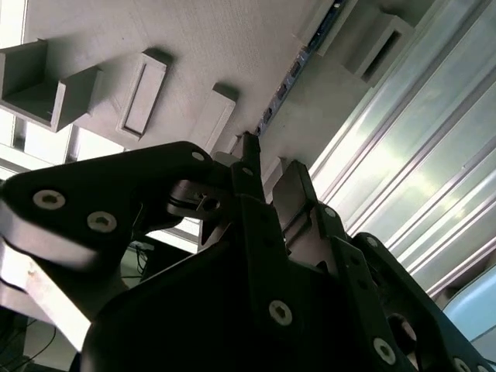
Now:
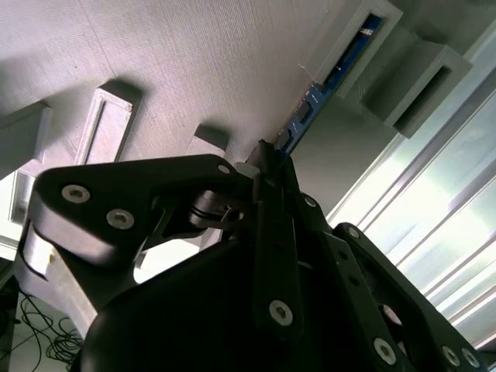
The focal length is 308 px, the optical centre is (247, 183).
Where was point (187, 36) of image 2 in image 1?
[207, 13]
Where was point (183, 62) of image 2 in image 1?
[203, 33]
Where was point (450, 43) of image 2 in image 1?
[404, 15]
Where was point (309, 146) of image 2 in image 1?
[301, 100]
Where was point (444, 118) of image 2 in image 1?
[406, 76]
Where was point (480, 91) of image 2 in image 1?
[433, 53]
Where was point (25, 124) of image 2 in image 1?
[85, 82]
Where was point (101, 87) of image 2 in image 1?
[143, 52]
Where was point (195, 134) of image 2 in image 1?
[212, 91]
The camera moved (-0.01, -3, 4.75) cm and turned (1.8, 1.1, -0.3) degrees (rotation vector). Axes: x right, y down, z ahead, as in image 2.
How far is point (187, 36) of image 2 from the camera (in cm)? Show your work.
Same point in image 1: (207, 13)
Lens distortion: small
With the camera's turn undone = (207, 13) rotated by (-1.8, -1.1, 0.3) degrees = (203, 25)
Parallax in x = 203 − 187 = 16 px
Pixels from centre = 203 − 247 = -44 px
Depth = (focal length × move right − pixels from centre × move ahead) / parallax = (308 × (-0.01) − (-44) × 4.75) / 16 = (-3.08 − (-209)) / 16 = 205.92 / 16 = 12.9 cm
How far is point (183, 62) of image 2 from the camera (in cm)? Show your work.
Same point in image 1: (203, 33)
Lens distortion: small
With the camera's turn undone = (203, 33) rotated by (-1.8, -1.1, 0.3) degrees = (198, 44)
Parallax in y = 44 − 62 = -18 px
Pixels from centre = 44 − 183 = -139 px
Depth = (focal length × move down − pixels from centre × move ahead) / parallax = (308 × (-3) − (-139) × 4.75) / (-18) = (-924 − (-660.25)) / (-18) = -263.75 / (-18) = 14.7 cm
